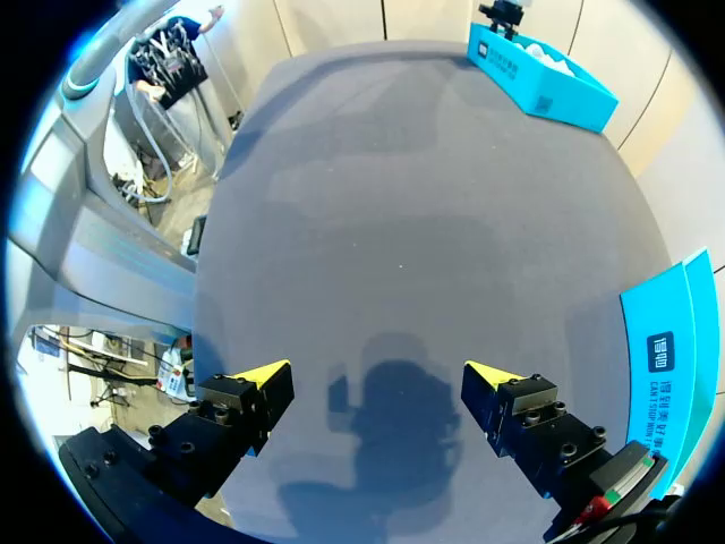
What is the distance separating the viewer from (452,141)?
12.85 inches

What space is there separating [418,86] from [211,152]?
148.3 centimetres

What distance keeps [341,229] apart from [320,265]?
2.08 inches

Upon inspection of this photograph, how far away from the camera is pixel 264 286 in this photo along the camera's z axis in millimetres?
275

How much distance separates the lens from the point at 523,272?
25.3 centimetres

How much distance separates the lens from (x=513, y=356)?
0.225 metres

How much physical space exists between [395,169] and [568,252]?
27.4 cm

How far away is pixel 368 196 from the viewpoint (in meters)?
0.302

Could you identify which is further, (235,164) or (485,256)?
(235,164)

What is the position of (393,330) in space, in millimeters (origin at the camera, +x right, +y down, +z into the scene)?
(16, 54, 247)

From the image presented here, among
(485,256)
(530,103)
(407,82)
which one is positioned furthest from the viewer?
(407,82)

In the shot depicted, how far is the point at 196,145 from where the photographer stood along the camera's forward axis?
1.022 metres

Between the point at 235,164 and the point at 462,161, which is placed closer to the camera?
the point at 462,161

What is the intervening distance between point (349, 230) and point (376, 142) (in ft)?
0.550

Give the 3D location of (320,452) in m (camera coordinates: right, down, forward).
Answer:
(-0.065, 0.195, 0.209)

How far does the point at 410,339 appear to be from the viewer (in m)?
0.243

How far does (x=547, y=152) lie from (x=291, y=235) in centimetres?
46.4

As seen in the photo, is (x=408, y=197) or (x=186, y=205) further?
(x=186, y=205)

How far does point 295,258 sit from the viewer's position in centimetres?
28.3

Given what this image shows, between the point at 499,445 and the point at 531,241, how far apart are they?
0.277 metres

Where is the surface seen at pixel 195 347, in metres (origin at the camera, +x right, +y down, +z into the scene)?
(-0.261, 0.098, 0.256)

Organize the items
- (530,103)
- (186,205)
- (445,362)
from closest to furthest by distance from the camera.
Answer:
(445,362) < (530,103) < (186,205)

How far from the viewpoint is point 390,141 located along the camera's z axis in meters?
0.334
